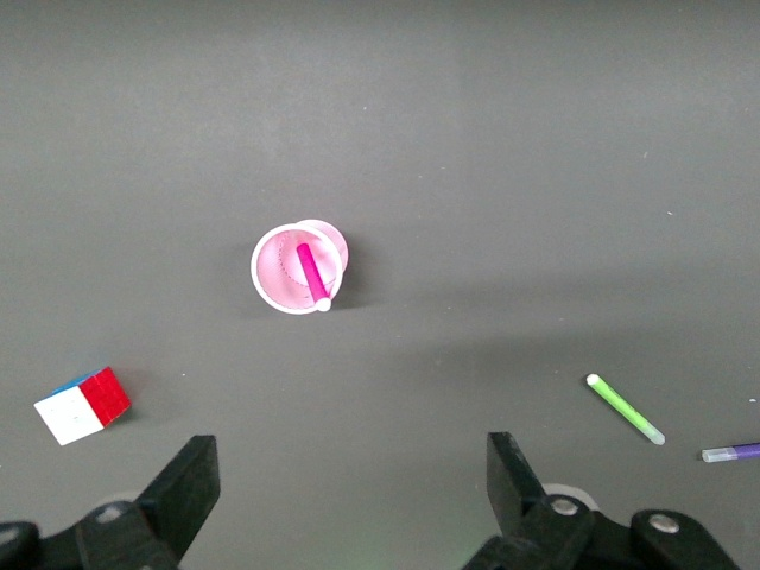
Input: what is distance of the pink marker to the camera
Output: The depth is 44.7 centimeters.
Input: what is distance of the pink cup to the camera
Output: The depth is 51.7 centimeters.
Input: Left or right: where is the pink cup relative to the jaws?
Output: From what I can see, left.
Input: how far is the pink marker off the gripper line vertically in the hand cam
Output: The pink marker is 3.1 centimeters up.
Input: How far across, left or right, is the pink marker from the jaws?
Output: 5.1 centimeters to the left, roughly.
